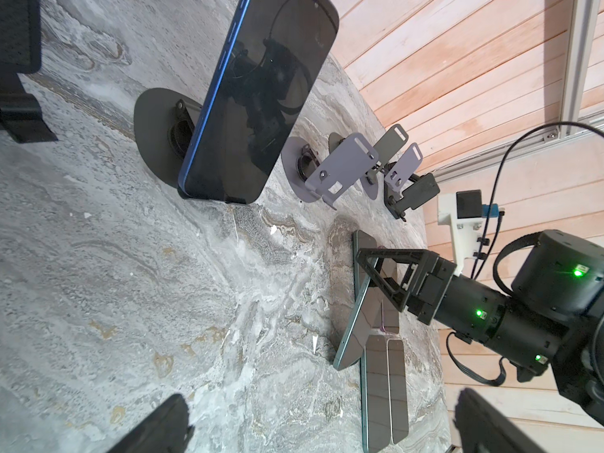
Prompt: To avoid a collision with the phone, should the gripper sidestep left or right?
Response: Right.

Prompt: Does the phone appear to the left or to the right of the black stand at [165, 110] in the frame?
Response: Right.

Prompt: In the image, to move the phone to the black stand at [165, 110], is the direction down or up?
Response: Down.

